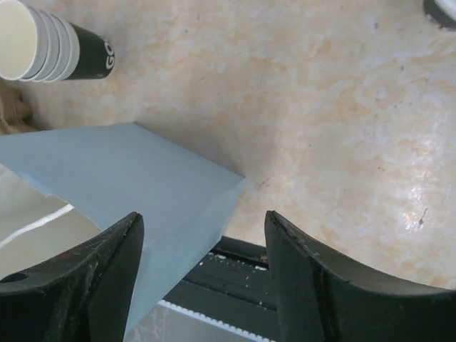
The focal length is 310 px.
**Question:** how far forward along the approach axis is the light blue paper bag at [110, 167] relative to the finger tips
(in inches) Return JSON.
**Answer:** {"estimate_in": 4.6}

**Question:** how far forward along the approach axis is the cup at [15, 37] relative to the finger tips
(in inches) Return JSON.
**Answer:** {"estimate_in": 10.5}

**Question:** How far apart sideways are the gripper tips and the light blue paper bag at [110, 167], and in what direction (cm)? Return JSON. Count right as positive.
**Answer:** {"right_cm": -9.5}

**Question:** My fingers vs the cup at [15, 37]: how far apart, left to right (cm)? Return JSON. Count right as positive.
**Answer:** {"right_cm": -22.2}

